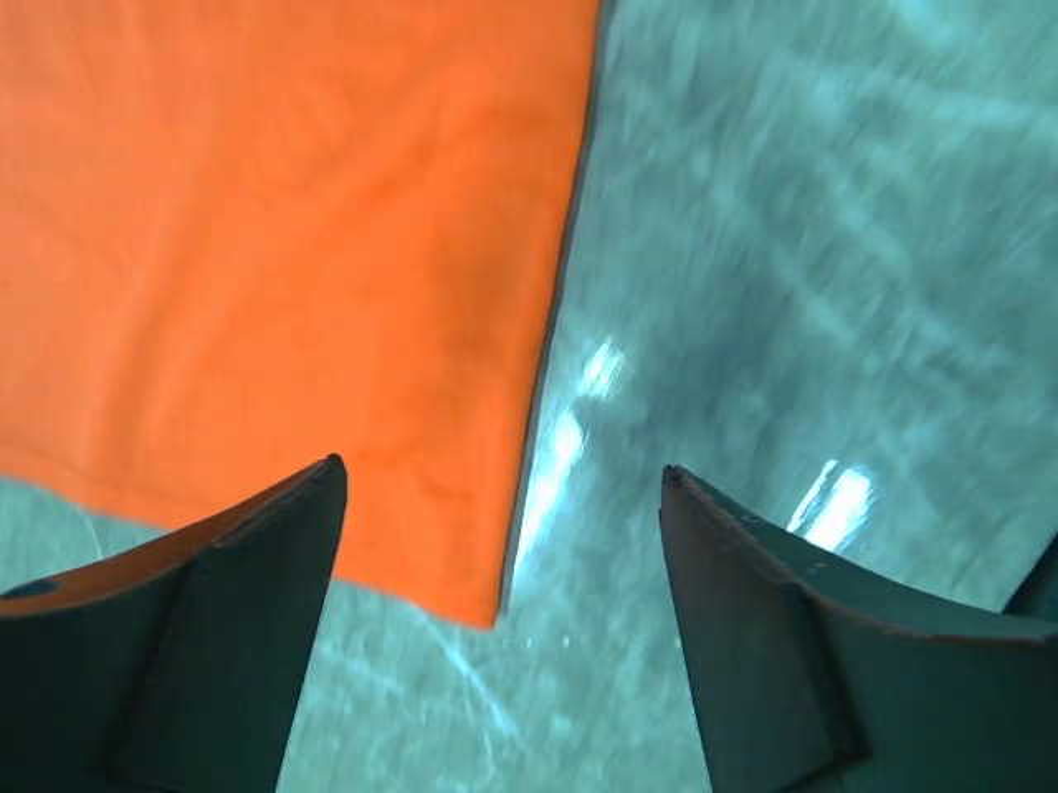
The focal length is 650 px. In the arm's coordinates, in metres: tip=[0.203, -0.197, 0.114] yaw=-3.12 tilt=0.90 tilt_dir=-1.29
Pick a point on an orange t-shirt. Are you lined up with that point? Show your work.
Orange t-shirt: pixel (285, 210)
Going straight down, the gripper lands at: (598, 440)
Gap right in the image ≈ -0.140 m
Gap up in the image ≈ 0.098 m
Image right, in the arm's axes = (cos(yaw), sin(yaw)) = (cos(-3.12), sin(-3.12)) = (-1.000, -0.022)
Image up, in the arm's axes = (-sin(yaw), cos(yaw)) = (0.022, -1.000)
Move = gap right × image right + gap up × image up = -0.140 × (-1.000, -0.022) + 0.098 × (0.022, -1.000) = (0.142, -0.095) m
Target = tip + move = (0.203, -0.197) + (0.142, -0.095) = (0.345, -0.292) m
Length of the move = √(0.142² + (-0.095)²) = 0.171 m
Lined up (within 0.02 m)? 0.171 ≥ 0.02, so no
